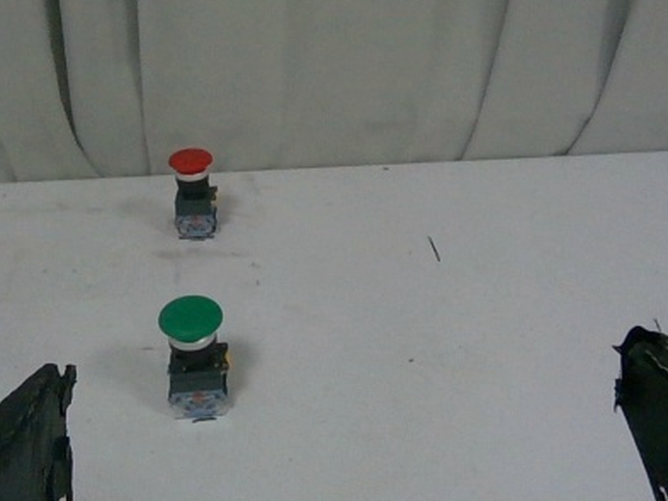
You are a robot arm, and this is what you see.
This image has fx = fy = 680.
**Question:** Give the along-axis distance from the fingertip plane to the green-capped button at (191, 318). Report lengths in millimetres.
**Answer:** It's 243 millimetres.

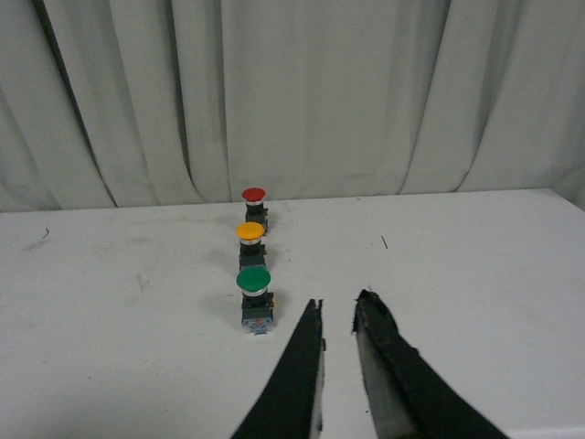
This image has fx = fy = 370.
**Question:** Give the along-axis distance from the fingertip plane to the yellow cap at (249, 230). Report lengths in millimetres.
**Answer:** It's 344 millimetres.

